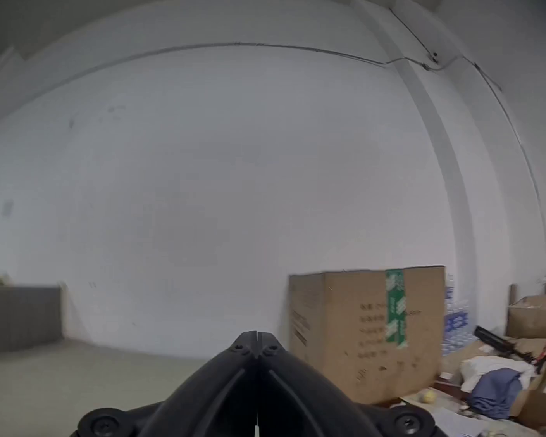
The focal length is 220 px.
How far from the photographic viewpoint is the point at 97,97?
148.4cm

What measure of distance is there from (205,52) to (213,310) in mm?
2328

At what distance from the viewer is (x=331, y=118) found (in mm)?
1630

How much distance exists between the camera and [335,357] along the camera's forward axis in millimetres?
573

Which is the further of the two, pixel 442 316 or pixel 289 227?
pixel 289 227

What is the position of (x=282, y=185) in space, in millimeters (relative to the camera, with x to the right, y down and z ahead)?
(63, -210, 1396)

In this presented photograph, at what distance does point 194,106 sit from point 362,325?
5.802ft

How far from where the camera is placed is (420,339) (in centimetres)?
60.8

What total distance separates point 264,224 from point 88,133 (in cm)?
170.5

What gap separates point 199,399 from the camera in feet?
0.163

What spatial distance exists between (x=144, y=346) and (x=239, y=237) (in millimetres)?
887

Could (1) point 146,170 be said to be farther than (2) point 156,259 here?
Yes

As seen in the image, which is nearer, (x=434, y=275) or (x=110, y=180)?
(x=434, y=275)

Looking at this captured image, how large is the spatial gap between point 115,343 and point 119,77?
7.807 ft

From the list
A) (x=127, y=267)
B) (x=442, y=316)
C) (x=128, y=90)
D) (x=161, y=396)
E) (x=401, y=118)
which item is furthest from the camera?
(x=401, y=118)

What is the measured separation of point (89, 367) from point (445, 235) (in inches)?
99.39

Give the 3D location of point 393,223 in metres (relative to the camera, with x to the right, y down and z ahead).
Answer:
(0.862, 0.021, 1.431)

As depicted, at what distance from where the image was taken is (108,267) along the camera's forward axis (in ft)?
3.611

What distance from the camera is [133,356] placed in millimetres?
899

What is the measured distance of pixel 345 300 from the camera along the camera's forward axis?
62.7 cm

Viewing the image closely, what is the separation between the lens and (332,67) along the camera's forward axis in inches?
74.41

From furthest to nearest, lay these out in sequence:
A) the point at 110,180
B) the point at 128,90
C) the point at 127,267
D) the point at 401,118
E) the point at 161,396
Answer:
1. the point at 401,118
2. the point at 128,90
3. the point at 110,180
4. the point at 127,267
5. the point at 161,396

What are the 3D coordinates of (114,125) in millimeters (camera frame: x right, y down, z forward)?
(-1271, -814, 1410)
